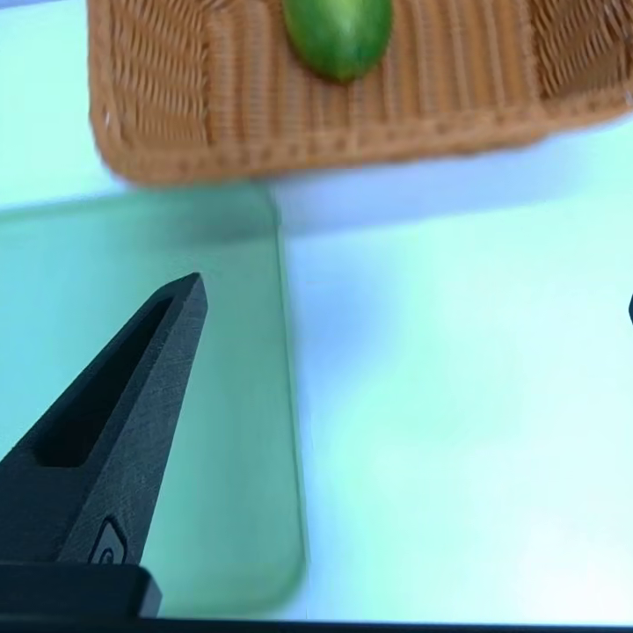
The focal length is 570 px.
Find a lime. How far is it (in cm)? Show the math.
Pixel: (340, 29)
Edges: (290, 40), (389, 40)
Size in pixels = 389 − 290 = 99 px
Physical size ≈ 6.4 cm
Depth = focal length × physical size / size in pixels = 570 × 6.4 / 99 = 36.8 cm
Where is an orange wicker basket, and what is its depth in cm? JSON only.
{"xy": [505, 71], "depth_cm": 38.2}
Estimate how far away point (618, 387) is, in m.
0.34
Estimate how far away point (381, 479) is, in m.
0.34
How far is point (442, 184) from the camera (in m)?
0.38
